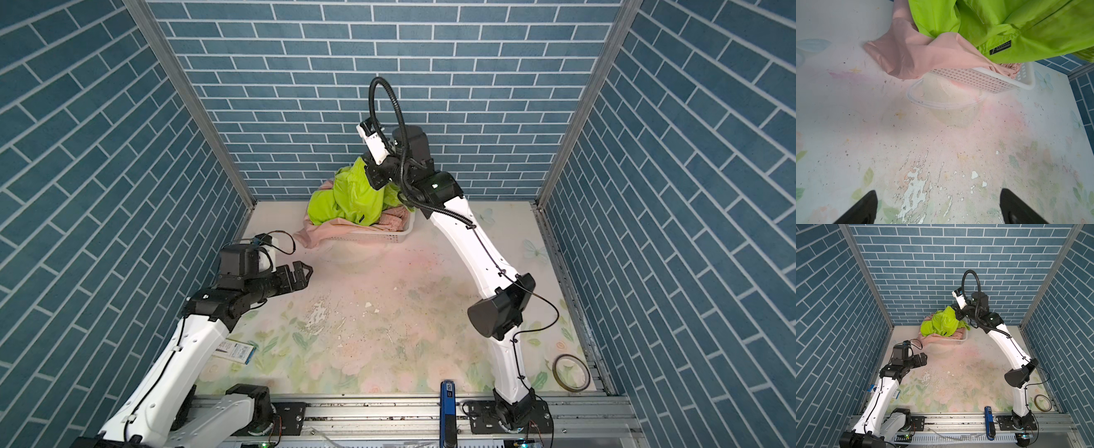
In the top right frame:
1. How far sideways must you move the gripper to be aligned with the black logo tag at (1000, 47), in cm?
About 13.7 cm to the right, I think.
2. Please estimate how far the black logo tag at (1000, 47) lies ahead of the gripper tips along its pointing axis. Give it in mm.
241 mm or so.
